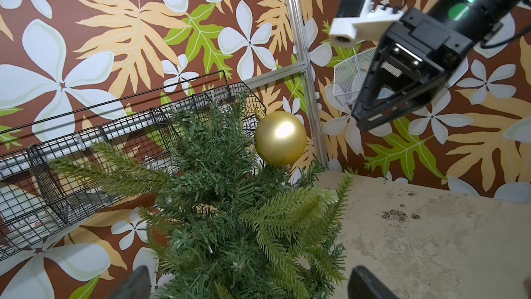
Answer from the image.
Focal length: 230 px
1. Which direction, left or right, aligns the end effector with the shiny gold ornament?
Right.
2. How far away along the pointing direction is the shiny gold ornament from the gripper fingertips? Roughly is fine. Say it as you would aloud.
Six inches.
